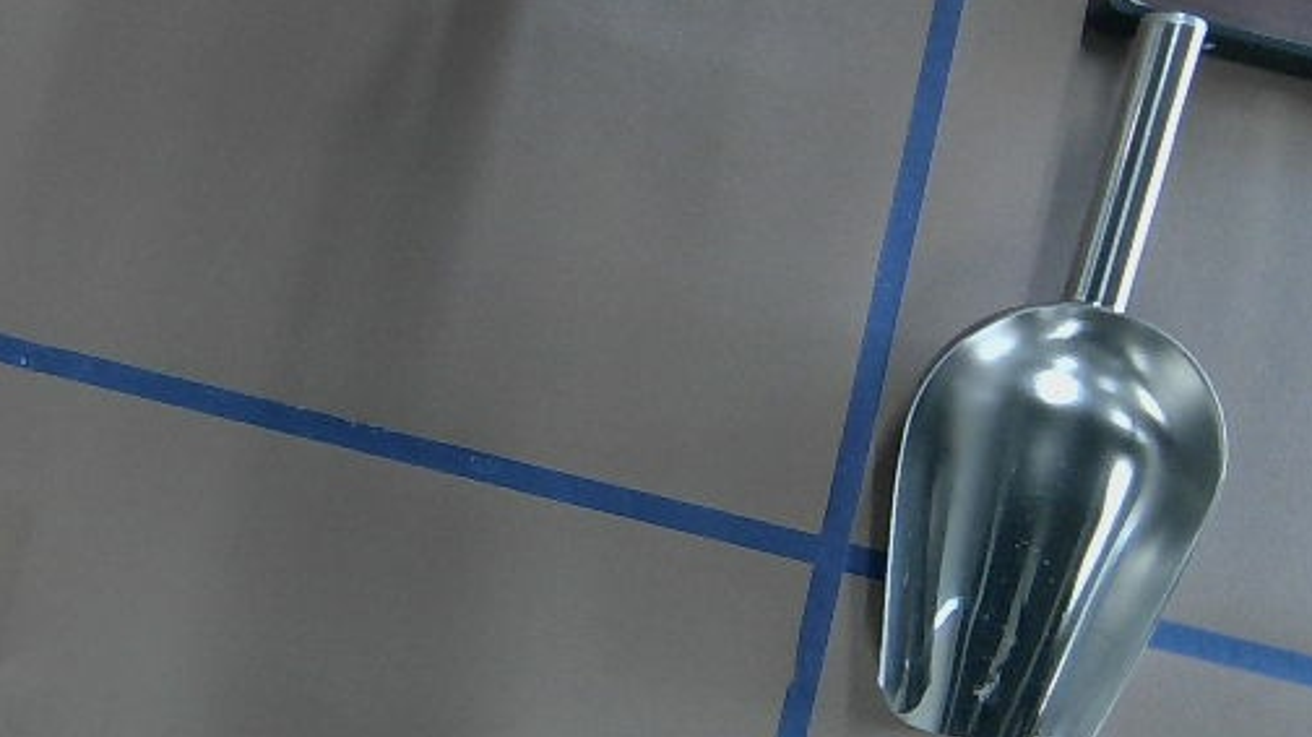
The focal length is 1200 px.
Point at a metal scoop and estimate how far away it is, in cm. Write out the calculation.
Pixel: (1058, 477)
Endpoints: (967, 335), (1224, 443)
Size in the image = √((1224 - 967)² + (443 - 335)²) = 279 px
Actual size ≈ 8.3 cm
Distance from the camera = focal length × actual size / size in the image = 1200 × 8.3 / 279 = 35.7 cm
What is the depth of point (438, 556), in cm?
41.1
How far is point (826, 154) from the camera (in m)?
0.424
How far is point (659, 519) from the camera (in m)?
0.410
